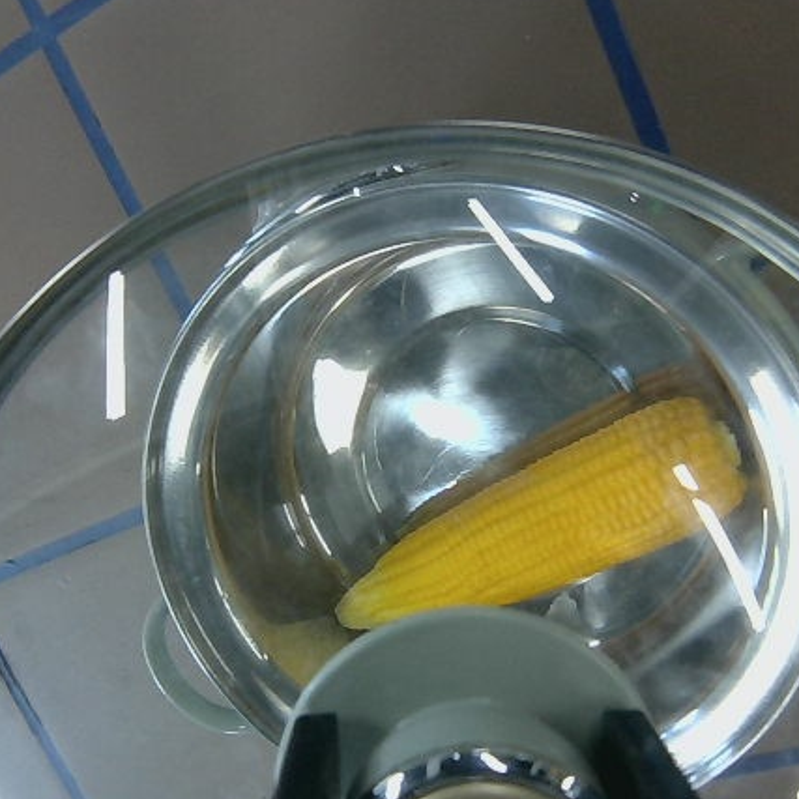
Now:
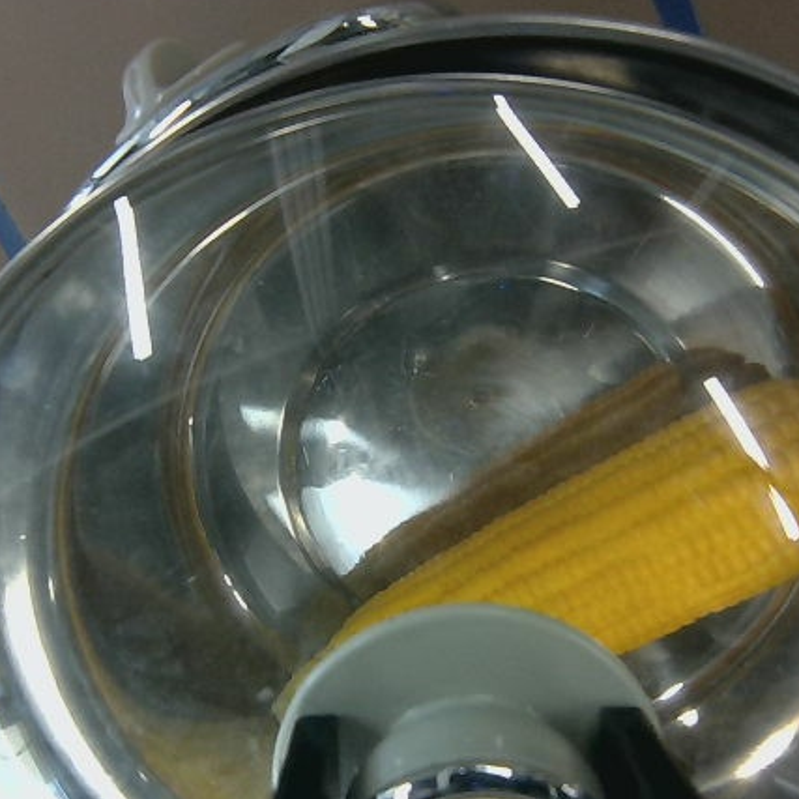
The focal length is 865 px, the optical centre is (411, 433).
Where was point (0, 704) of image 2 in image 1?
[173, 585]
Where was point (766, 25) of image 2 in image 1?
[716, 152]
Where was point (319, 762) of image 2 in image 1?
on the gripper
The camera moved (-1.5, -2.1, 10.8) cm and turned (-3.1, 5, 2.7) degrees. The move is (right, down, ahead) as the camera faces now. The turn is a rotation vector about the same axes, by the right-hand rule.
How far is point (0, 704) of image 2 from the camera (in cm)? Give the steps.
In image 1: (173, 585)
Lens distortion: small
Without the rotation = (173, 585) rotated by (3.1, -5, -2.7) degrees = (99, 554)
Disparity in y = 554 - 704 = -150 px
Pixels from centre = 554 - 433 = 121 px
Depth = (focal length * move down - pixels from centre * move ahead) / disparity = (865 * (-2.1) - 121 * 10.8) / (-150) = (-1816.5 - 1306.8) / (-150) = -3123.3 / (-150) = 20.8 cm
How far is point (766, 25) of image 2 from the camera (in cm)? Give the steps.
In image 1: (716, 152)
Lens distortion: small
Without the rotation = (716, 152) rotated by (3.1, -5, -2.7) degrees = (624, 95)
Disparity in x = 624 - 766 = -142 px
Pixels from centre = 624 - 411 = 213 px
Depth = (focal length * move right - pixels from centre * move ahead) / disparity = (865 * (-1.5) - 213 * 10.8) / (-142) = (-1297.5 - 2300.4) / (-142) = -3597.9 / (-142) = 25.3 cm
